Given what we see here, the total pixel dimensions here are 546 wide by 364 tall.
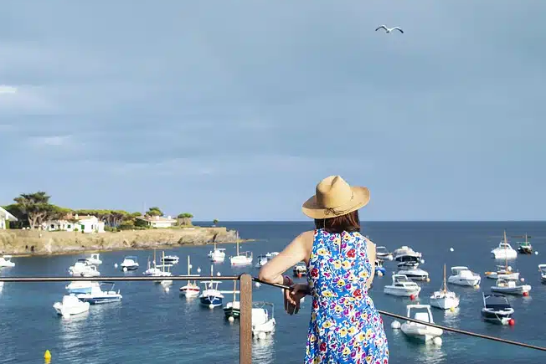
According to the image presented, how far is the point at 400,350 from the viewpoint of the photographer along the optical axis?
3974cm

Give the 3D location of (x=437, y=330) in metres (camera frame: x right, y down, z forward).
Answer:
(10.66, 9.69, 42.32)

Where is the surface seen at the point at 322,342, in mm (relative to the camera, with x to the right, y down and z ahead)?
(216, 704, 2810)

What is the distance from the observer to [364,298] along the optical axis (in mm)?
2838

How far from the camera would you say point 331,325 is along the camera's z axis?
9.20 feet

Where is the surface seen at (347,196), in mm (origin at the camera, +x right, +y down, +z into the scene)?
(337, 64, 2891)

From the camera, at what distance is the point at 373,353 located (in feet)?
9.25

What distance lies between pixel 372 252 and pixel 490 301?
175 ft

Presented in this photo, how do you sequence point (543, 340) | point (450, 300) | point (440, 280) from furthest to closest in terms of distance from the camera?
point (440, 280) → point (450, 300) → point (543, 340)

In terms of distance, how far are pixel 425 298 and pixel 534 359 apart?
19.8m

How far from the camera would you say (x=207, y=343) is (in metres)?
38.2

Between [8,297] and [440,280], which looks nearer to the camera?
[8,297]

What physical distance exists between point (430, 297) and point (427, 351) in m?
18.9

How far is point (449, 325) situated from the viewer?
44294mm

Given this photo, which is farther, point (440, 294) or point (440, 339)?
point (440, 294)

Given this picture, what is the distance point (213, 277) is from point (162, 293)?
5874cm

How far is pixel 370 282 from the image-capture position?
2.89 m

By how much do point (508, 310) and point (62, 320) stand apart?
32.4m

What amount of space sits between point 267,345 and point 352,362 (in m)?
37.0

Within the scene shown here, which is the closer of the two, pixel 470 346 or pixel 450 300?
pixel 470 346

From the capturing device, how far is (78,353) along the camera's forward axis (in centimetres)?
3466

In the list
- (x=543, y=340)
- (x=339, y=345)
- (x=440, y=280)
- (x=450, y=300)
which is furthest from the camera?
(x=440, y=280)

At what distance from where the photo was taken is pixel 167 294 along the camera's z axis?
5901 cm
